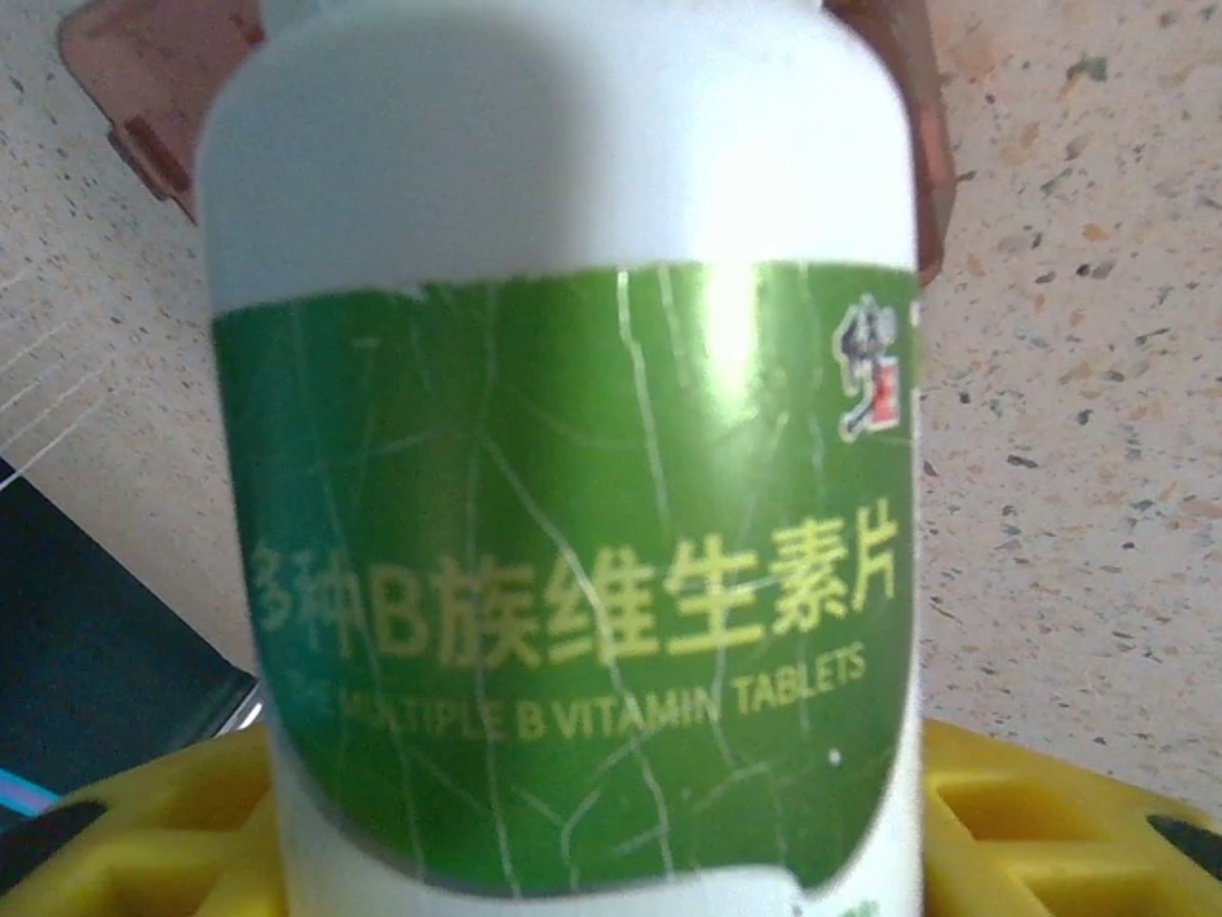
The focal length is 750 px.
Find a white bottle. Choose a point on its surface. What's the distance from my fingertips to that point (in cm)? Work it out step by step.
Where the fingertips would meet: pixel (621, 730), depth ≈ 9.3 cm
White bottle: pixel (566, 383), depth ≈ 4.4 cm
Forward = object depth − fingertip depth = 4.4 − 9.3 = -4.9 cm
Right of the fingertips ≈ -0.4 cm
Down from the fingertips ≈ -3.9 cm
Straight-line distance = √(forward² + right² + down²) = √((-4.9)² + (-0.4)² + (-3.9)²) = 6.3 cm
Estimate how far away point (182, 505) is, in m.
0.345
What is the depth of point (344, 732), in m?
0.047
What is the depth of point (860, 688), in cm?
5.3
